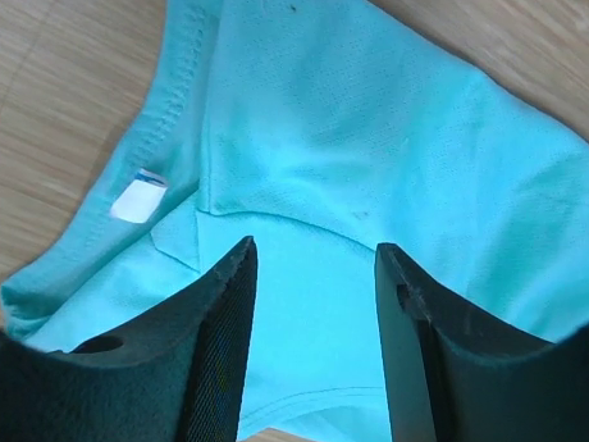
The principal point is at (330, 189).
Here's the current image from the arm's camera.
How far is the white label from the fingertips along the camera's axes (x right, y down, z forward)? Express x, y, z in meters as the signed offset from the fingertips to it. (-0.068, -0.014, 0.040)
